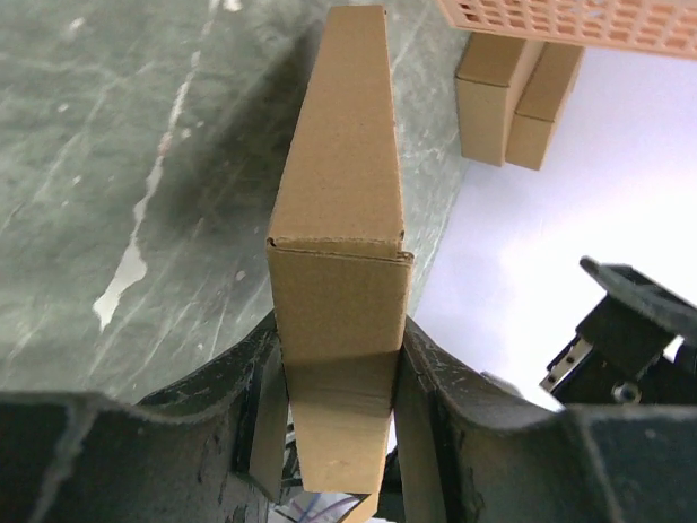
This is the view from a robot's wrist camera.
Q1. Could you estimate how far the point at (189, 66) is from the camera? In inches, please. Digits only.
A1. 7

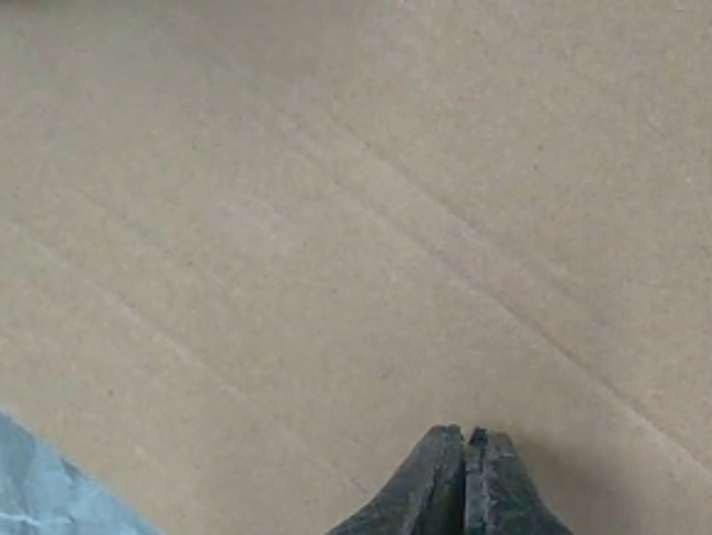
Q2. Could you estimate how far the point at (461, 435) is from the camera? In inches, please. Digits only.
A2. 6

